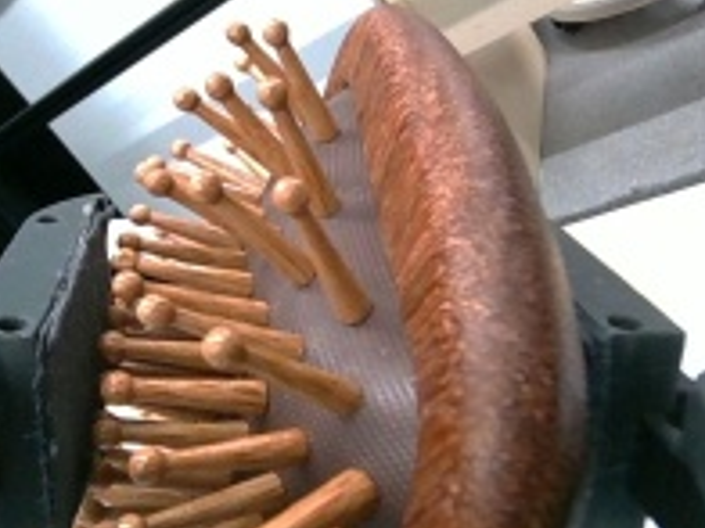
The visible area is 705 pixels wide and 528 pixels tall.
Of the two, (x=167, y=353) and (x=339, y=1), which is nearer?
(x=167, y=353)

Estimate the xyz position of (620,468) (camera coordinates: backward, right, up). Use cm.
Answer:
(-8.4, 2.6, -2.0)

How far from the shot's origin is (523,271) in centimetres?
6.6

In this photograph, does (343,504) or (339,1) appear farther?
(339,1)

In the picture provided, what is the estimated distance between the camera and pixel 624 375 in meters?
0.08

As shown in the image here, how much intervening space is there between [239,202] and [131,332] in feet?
0.07

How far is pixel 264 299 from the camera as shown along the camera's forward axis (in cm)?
9.7

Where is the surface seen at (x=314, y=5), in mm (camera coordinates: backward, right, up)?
(-1317, -65, 442)

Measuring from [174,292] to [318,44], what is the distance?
132.1 centimetres

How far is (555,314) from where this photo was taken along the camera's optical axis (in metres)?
0.07

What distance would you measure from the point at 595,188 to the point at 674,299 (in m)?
1.18

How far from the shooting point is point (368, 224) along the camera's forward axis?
8.9cm

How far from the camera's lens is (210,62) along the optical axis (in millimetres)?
1420

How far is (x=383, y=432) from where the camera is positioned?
77mm

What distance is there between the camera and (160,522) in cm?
8.0

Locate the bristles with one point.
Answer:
(214, 321)

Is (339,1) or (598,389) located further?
(339,1)

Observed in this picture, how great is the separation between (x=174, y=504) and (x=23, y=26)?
5.140 ft
